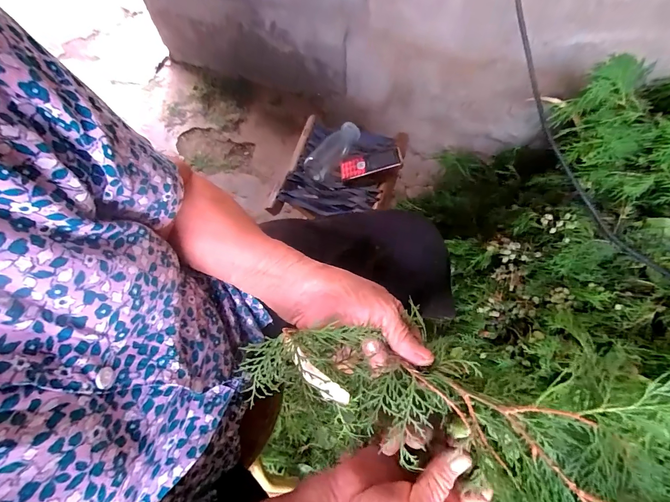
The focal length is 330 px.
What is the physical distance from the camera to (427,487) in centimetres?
23.6

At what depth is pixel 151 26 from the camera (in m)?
1.510

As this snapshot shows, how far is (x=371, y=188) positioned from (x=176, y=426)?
51.1cm

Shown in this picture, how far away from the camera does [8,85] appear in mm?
175

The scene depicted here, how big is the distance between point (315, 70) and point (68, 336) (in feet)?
3.362

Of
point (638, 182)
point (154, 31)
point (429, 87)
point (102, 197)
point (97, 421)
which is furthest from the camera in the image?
point (154, 31)

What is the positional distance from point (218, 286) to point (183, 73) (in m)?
1.208

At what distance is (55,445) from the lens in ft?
0.594

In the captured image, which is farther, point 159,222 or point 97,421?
point 159,222

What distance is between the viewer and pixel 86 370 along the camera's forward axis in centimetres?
20.6

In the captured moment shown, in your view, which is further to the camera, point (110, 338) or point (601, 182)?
point (601, 182)

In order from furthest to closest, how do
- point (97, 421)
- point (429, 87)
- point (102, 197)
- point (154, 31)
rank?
point (154, 31)
point (429, 87)
point (102, 197)
point (97, 421)

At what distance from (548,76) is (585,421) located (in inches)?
33.90

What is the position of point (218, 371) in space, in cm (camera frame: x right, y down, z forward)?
(-10.7, 11.0, 30.0)

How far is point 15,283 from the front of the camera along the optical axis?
176 mm

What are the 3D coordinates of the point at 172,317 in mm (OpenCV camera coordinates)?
(-130, 53, 264)

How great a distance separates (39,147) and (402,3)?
860 millimetres

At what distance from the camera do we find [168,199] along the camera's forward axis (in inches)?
10.78

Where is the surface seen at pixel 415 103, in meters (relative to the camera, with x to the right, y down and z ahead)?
(0.227, -0.413, 0.922)

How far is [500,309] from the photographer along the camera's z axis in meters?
0.640

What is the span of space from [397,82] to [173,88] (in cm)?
83.7

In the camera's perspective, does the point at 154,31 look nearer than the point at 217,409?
No

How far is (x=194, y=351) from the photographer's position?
0.283 m
